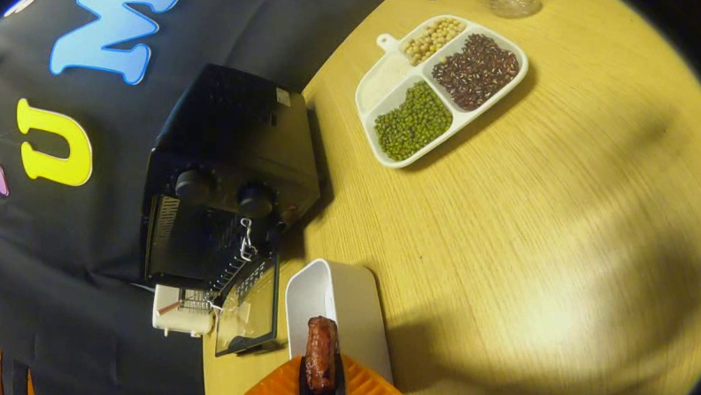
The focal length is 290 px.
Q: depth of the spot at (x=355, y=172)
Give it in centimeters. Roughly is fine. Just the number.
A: 29
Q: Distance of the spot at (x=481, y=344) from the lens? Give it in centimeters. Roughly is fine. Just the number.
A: 13
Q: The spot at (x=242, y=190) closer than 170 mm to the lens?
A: Nope.
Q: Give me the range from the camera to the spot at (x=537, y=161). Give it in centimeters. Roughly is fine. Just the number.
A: 14
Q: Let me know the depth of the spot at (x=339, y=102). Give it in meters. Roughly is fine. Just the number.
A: 0.36
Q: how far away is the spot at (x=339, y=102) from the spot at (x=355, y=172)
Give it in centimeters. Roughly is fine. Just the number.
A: 14
